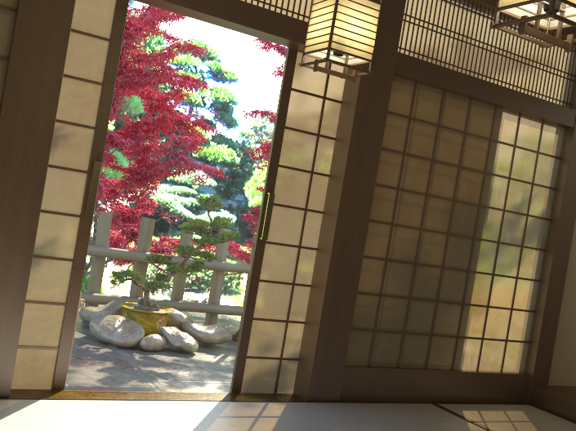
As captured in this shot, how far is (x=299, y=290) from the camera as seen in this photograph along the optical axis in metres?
4.83

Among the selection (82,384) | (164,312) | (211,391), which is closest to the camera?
(82,384)

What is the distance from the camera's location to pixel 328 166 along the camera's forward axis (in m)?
4.85

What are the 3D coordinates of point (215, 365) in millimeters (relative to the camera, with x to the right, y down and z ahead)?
(-574, 1190, 5789)

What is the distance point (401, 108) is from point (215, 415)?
2.37 meters

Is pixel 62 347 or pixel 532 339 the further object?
pixel 532 339

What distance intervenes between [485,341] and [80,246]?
3.10 meters

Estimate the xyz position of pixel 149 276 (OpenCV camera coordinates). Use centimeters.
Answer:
(-201, 89, 1075)

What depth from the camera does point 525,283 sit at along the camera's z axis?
222 inches

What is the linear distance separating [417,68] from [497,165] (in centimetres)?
108

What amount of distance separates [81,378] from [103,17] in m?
2.30

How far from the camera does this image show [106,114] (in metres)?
4.15

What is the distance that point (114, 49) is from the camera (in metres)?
4.14

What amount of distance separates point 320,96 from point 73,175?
165 cm

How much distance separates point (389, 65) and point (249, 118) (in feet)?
21.1

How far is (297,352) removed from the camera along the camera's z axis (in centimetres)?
485

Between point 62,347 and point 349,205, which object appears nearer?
point 62,347

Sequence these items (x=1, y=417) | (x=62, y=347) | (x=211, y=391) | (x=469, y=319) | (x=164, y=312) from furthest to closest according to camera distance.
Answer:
(x=164, y=312)
(x=469, y=319)
(x=211, y=391)
(x=62, y=347)
(x=1, y=417)

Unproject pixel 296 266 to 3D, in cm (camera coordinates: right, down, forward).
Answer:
(6, 34, 479)

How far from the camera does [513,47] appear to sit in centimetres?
538

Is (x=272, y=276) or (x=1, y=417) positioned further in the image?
(x=272, y=276)

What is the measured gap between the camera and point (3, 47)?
379 cm

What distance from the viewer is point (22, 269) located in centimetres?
383
